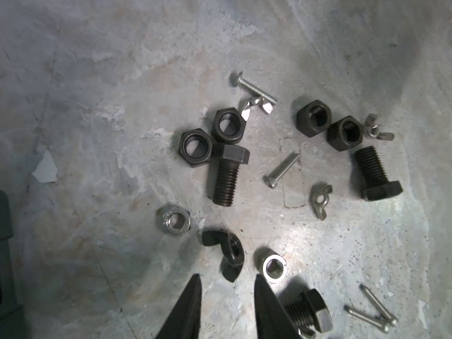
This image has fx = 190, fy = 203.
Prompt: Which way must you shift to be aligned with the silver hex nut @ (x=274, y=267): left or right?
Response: Right, no doubt.

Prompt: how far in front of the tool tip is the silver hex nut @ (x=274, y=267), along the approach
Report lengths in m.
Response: 0.039 metres ahead.

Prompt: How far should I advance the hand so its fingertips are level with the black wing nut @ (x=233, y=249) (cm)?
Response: Approx. 3.4 centimetres.

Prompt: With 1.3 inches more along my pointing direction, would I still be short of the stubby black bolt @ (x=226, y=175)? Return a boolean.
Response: true

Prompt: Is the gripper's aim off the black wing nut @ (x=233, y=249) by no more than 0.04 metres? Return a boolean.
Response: true

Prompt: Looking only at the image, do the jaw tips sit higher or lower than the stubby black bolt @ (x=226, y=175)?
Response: The jaw tips are lower in the image.

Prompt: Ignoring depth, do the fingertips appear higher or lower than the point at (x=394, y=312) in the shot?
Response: In the shot, the fingertips appear higher than the point at (x=394, y=312).

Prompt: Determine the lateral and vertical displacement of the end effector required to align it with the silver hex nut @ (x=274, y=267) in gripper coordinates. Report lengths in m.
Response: Move the gripper 0.036 metres to the right and 0.042 metres down.

